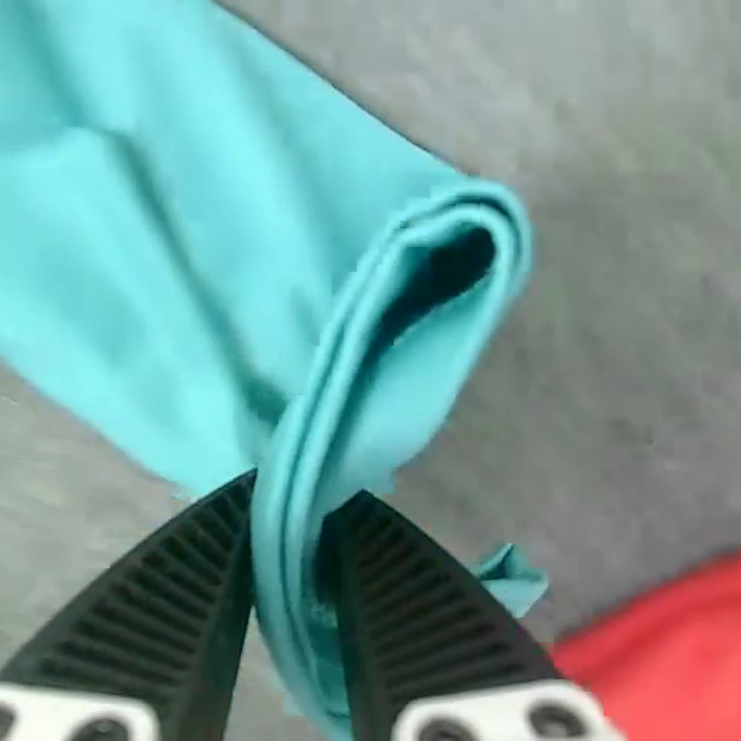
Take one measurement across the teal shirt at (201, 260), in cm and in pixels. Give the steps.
Real size ≈ 13.7 cm
Edges: (61, 403), (356, 104)
Size in pixels = √((356 − 61)² + (403 − 104)²) = 420 px
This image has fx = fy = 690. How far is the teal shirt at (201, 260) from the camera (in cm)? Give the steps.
Depth = focal length × real size / size in pixels = 690 × 13.7 / 420 = 22.5 cm
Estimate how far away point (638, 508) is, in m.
0.271
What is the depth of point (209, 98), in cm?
20.3
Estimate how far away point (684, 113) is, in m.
0.233
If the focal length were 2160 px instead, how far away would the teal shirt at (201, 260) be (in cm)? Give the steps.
Depth = focal length × real size / size in pixels = 2160 × 13.7 / 420 = 70.5 cm
